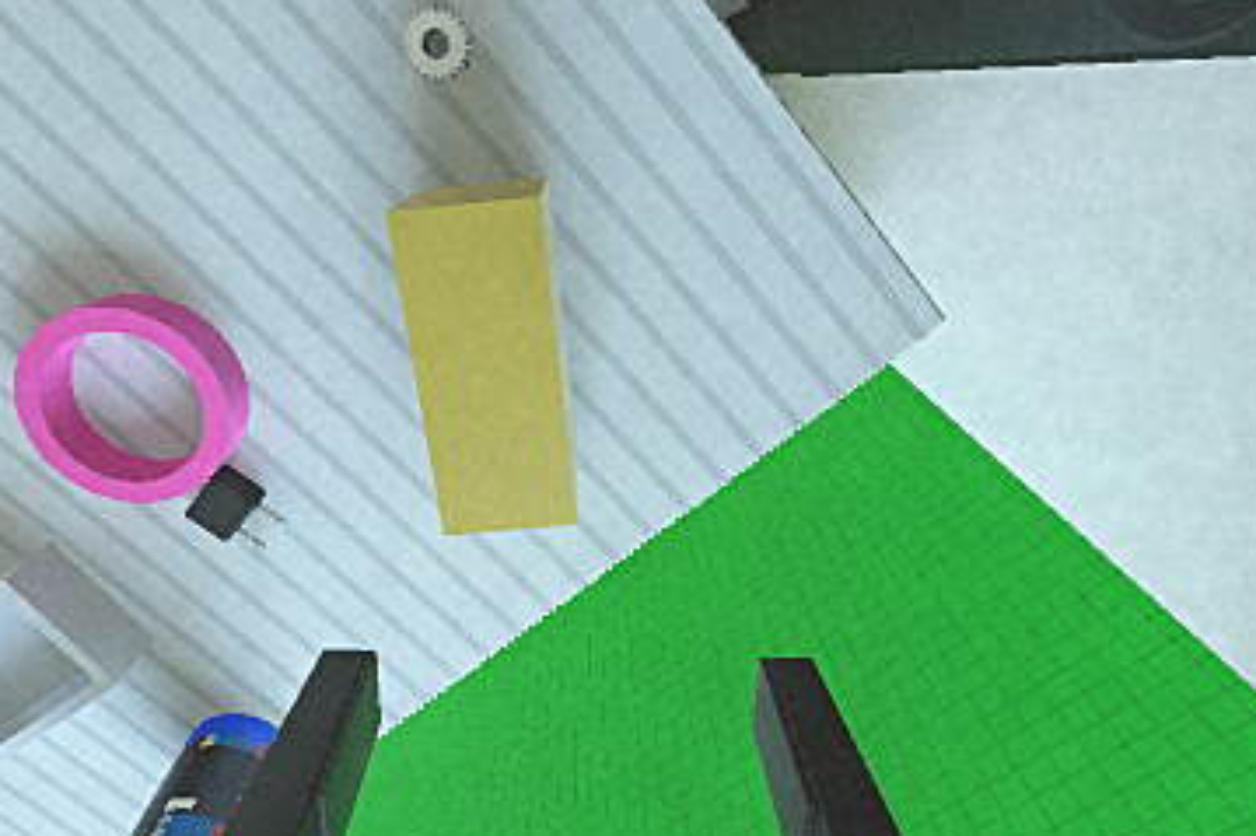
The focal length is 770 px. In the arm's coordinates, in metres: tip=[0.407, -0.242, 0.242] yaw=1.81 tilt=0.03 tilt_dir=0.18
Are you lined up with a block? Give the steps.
Block: pixel (488, 355)
Going straight down, the gripper lands at: (575, 305)
Gap right in the image ≈ -0.035 m
Gap up in the image ≈ -0.004 m
Image right, in the arm's axes = (cos(yaw), sin(yaw)) = (cos(1.81), sin(1.81)) = (-0.237, 0.972)
Image up, in the arm's axes = (-sin(yaw), cos(yaw)) = (-0.972, -0.237)
Move = gap right × image right + gap up × image up = -0.035 × (-0.237, 0.972) + (-0.004) × (-0.972, -0.237) = (0.012, -0.033) m
New position = tip + move = (0.407, -0.242) + (0.012, -0.033) = (0.419, -0.275) m
Distance to move = √(0.012² + (-0.033)²) = 0.035 m
Lined up (within 0.02 m)? 0.035 ≥ 0.02, so no
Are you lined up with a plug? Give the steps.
Plug: pixel (229, 505)
Going straight down, the gripper lands at: (575, 305)
Gap right in the image ≈ -0.170 m
Gap up in the image ≈ -0.102 m
Image right, in the arm's axes = (cos(yaw), sin(yaw)) = (cos(1.81), sin(1.81)) = (-0.237, 0.972)
Image up, in the arm's axes = (-sin(yaw), cos(yaw)) = (-0.972, -0.237)
Move = gap right × image right + gap up × image up = -0.170 × (-0.237, 0.972) + (-0.102) × (-0.972, -0.237) = (0.139, -0.141) m
New position = tip + move = (0.407, -0.242) + (0.139, -0.141) = (0.546, -0.383) m
Distance to move = √(0.139² + (-0.141)²) = 0.198 m
Lined up (within 0.02 m)? 0.198 ≥ 0.02, so no
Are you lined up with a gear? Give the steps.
Gear: pixel (421, 43)
Going straight down, the gripper lands at: (575, 305)
Gap right in the image ≈ -0.065 m
Gap up in the image ≈ 0.114 m
Image right, in the arm's axes = (cos(yaw), sin(yaw)) = (cos(1.81), sin(1.81)) = (-0.237, 0.972)
Image up, in the arm's axes = (-sin(yaw), cos(yaw)) = (-0.972, -0.237)
Move = gap right × image right + gap up × image up = -0.065 × (-0.237, 0.972) + 0.114 × (-0.972, -0.237) = (-0.095, -0.090) m
New position = tip + move = (0.407, -0.242) + (-0.095, -0.090) = (0.312, -0.332) m
Distance to move = √((-0.095)² + (-0.090)²) = 0.131 m
Lined up (within 0.02 m)? 0.131 ≥ 0.02, so no
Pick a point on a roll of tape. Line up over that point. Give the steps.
Roll of tape: pixel (85, 442)
Going straight down, the gripper lands at: (575, 305)
Gap right in the image ≈ -0.239 m
Gap up in the image ≈ -0.071 m
Image right, in the arm's axes = (cos(yaw), sin(yaw)) = (cos(1.81), sin(1.81)) = (-0.237, 0.972)
Image up, in the arm's axes = (-sin(yaw), cos(yaw)) = (-0.972, -0.237)
Move = gap right × image right + gap up × image up = -0.239 × (-0.237, 0.972) + (-0.071) × (-0.972, -0.237) = (0.126, -0.215) m
New position = tip + move = (0.407, -0.242) + (0.126, -0.215) = (0.533, -0.457) m
Distance to move = √(0.126² + (-0.215)²) = 0.249 m
Lined up before the move (within 0.02 m)? 0.249 ≥ 0.02, so no
